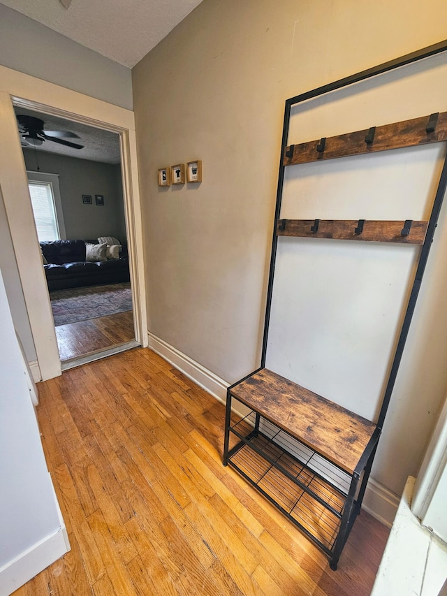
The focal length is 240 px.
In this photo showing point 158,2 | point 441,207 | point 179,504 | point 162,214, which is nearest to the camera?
point 441,207

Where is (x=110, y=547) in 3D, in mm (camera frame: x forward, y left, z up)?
(1025, 487, -1069)

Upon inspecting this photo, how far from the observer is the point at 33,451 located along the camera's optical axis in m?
0.85

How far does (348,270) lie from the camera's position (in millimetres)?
1078

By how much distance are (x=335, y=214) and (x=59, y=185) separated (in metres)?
6.32

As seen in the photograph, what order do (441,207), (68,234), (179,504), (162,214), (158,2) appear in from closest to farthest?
(441,207), (179,504), (158,2), (162,214), (68,234)

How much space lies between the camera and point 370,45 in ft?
2.98

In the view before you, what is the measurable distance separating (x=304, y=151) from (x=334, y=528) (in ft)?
5.74

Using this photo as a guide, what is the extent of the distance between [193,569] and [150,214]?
2328 mm

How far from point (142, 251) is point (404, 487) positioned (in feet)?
8.21

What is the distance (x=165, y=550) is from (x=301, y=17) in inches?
94.0

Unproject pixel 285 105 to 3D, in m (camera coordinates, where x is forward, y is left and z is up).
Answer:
(1.15, -0.30, 0.92)

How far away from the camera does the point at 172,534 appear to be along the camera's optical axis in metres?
1.07

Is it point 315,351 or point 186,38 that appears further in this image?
point 186,38

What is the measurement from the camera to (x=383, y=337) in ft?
3.36

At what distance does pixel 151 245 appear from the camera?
2312 mm

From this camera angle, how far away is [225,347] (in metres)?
1.79

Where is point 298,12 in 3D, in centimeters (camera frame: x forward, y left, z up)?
(106, -33, 126)

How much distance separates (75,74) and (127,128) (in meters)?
0.45

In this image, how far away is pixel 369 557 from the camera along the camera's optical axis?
1.03 meters

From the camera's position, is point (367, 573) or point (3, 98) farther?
point (3, 98)

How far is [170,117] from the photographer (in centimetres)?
179
